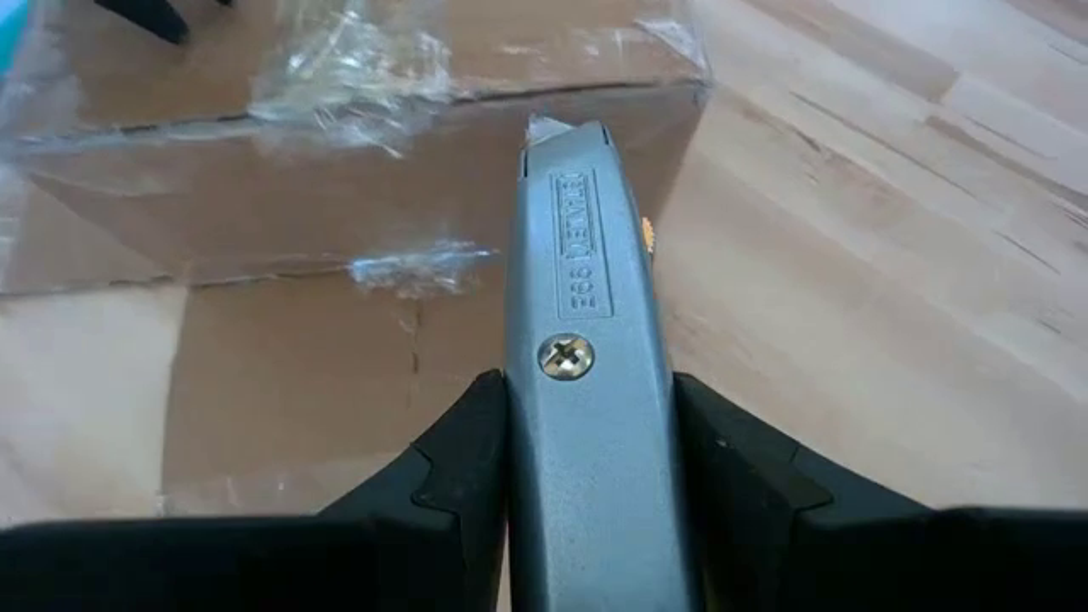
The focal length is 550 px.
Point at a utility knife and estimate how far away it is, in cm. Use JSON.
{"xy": [575, 340], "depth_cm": 9.3}
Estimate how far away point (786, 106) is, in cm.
27.9
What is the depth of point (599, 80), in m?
0.158
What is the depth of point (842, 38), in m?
0.296
